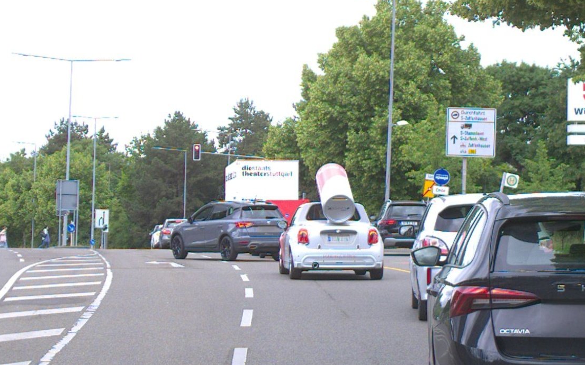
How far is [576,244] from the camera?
361 inches

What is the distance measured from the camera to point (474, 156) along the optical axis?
7137cm

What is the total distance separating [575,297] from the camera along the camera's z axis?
895 centimetres

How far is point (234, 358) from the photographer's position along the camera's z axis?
52.5 feet

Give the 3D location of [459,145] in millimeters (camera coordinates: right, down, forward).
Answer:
(6009, -1314, 65367)

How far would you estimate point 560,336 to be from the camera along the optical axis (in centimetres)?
905

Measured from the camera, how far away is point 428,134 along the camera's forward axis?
238ft

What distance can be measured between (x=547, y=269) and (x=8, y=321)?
12.3 metres

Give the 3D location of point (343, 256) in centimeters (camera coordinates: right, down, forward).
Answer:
(91, 132, 3246)

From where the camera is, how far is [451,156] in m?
72.3

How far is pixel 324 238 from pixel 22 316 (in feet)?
38.5

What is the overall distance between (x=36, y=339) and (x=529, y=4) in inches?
363

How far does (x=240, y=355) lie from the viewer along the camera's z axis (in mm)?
16295

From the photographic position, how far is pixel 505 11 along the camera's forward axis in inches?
964

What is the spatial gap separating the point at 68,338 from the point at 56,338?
13cm

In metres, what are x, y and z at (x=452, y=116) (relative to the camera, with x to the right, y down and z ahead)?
(6.39, -2.61, 72.79)
